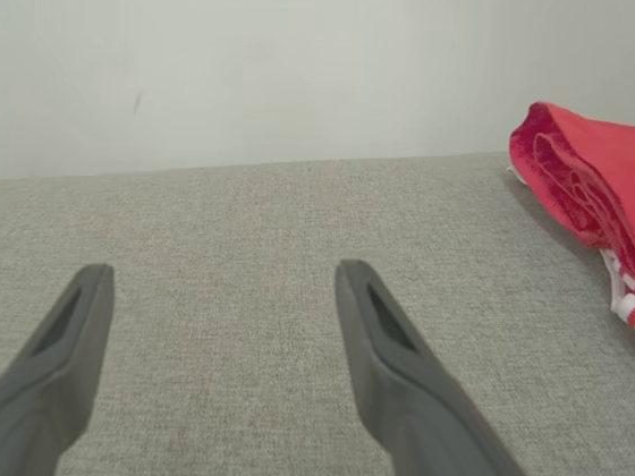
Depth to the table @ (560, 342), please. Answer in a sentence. The range from the camera to the table @ (560, 342) is 20.6 cm.
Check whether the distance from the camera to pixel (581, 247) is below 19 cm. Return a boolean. false
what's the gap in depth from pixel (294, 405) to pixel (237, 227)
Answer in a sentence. The extra depth of pixel (237, 227) over pixel (294, 405) is 9.8 cm.
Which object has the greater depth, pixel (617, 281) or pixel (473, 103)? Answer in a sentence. Checking pixel (617, 281) against pixel (473, 103), the farther from the camera turns out to be pixel (473, 103).
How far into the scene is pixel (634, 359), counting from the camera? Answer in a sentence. Pixel (634, 359) has a depth from the camera of 20.0 cm.
